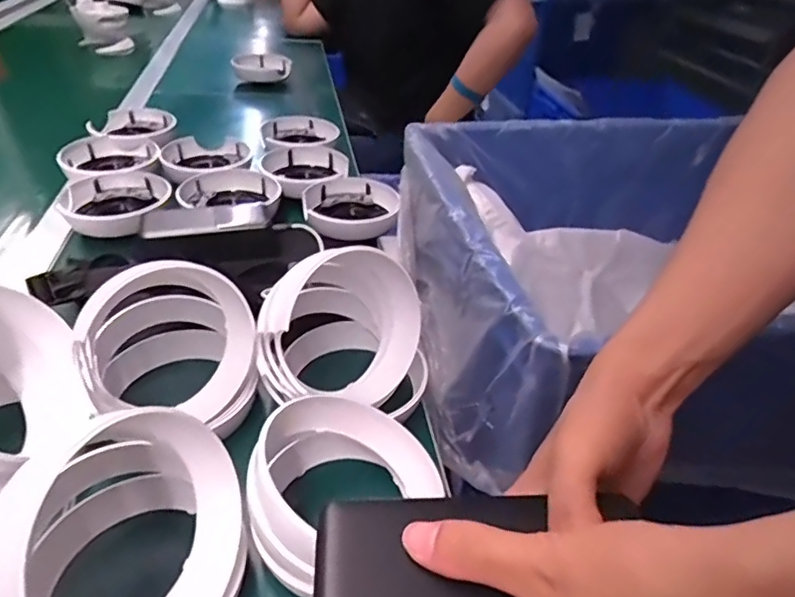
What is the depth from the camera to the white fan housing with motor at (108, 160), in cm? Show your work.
Edges: (56, 161), (159, 148)
Physical span parallel to the image plane ≈ 13.6 cm
Span in pixels = sqrt((159 - 56)^2 + (161 - 148)^2) = 104 px
Focal length ≈ 540 px
Depth = focal length * physical span / span in pixels = 540 * 13.6 / 104 = 70.6 cm
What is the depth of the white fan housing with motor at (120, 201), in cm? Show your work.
Edges: (54, 206), (171, 192)
Physical span parallel to the image plane ≈ 13.6 cm
Span in pixels = sqrt((171 - 54)^2 + (206 - 192)^2) = 118 px
Depth = focal length * physical span / span in pixels = 540 * 13.6 / 118 = 62.2 cm
